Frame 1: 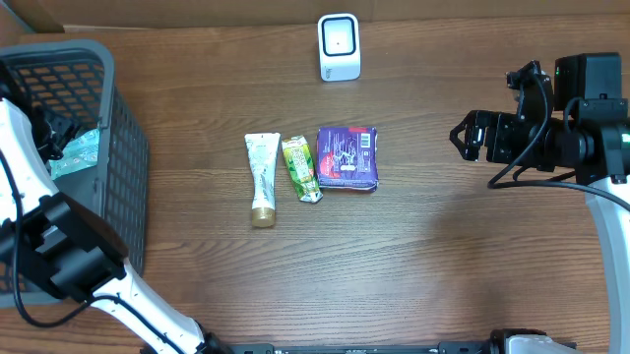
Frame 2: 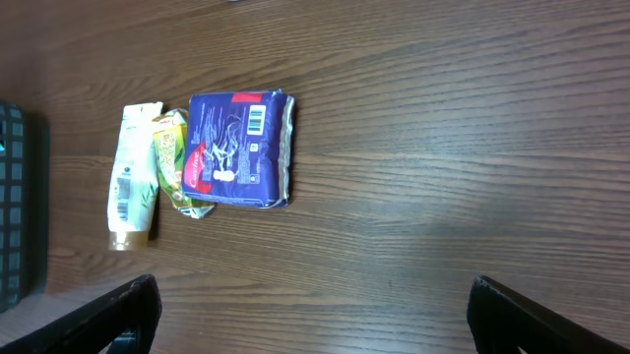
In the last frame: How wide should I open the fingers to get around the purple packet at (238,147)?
0.13 m
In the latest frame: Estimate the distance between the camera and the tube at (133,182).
0.44 m
